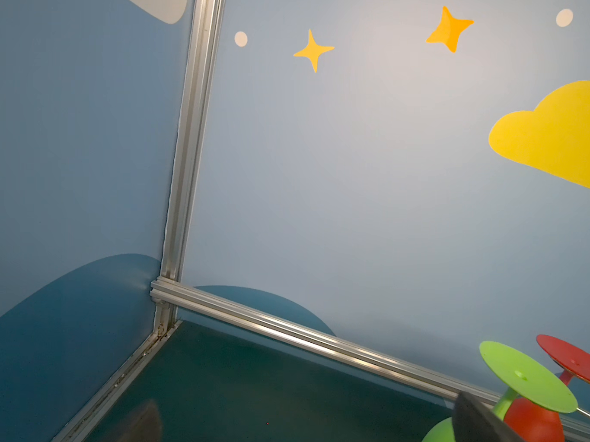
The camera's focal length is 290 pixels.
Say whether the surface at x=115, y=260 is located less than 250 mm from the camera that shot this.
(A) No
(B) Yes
(A) No

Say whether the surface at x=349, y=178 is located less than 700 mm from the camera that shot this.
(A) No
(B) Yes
(B) Yes

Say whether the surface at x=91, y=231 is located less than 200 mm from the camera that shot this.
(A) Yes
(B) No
(B) No

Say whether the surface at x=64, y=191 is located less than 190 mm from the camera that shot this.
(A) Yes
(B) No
(B) No

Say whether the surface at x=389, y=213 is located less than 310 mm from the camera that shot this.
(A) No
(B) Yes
(A) No

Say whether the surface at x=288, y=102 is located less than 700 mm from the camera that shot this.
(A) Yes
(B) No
(A) Yes

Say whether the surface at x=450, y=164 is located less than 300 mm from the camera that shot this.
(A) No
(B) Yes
(A) No

